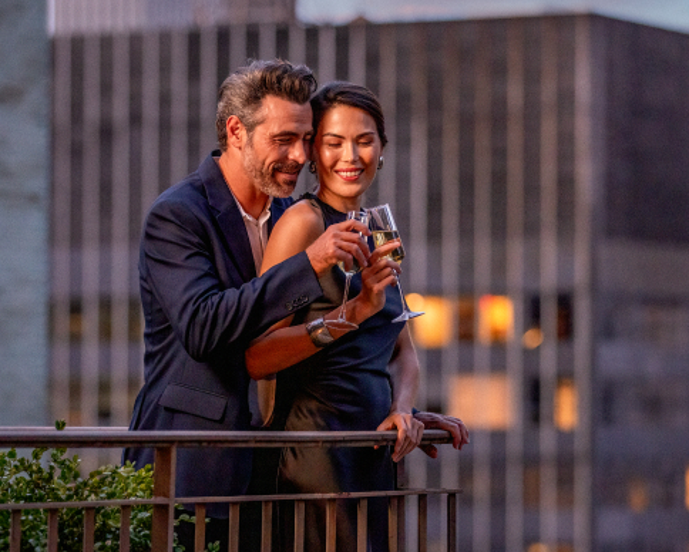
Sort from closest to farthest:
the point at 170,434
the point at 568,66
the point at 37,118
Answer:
the point at 170,434 → the point at 37,118 → the point at 568,66

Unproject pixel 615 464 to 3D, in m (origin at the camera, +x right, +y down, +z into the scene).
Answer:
(9.68, 6.74, 52.46)

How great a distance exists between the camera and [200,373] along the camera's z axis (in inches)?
162

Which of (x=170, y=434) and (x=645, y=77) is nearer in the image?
(x=170, y=434)

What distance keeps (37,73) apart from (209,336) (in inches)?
403

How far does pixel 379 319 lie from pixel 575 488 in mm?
48286

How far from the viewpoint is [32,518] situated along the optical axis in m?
3.91

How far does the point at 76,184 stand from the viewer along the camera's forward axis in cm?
5501

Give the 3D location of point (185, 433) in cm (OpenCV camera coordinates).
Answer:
(-40, 40, 372)

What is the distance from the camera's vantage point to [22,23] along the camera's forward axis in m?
13.5

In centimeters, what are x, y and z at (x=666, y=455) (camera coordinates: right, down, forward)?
(1197, 669, 5457)

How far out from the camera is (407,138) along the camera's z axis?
5313 centimetres

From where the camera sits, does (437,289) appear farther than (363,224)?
Yes

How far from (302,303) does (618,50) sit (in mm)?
50330

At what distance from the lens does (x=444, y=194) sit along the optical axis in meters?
52.6

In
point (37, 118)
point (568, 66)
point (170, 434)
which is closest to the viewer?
point (170, 434)

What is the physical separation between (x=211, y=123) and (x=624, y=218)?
51.2 feet

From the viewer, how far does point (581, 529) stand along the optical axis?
51.1 m

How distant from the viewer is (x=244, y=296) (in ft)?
12.7

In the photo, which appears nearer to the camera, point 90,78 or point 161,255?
point 161,255

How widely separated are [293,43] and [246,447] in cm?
5012

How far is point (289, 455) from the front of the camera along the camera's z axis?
4.25 meters

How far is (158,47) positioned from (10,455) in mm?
52187
